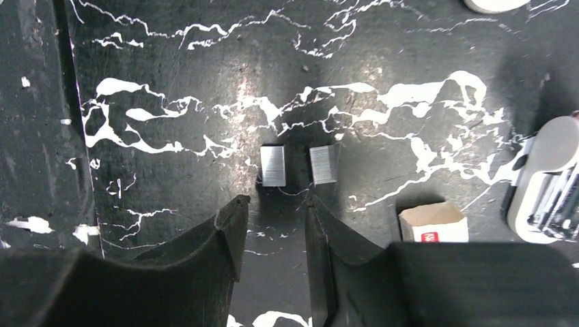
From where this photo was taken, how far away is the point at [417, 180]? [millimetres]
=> 160
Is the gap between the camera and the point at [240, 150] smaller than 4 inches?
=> No
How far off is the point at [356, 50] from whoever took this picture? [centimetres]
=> 14.6
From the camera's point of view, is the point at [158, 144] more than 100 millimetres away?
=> Yes
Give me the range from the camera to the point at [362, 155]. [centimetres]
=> 15.9
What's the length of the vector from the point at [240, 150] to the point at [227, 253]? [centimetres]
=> 7.3
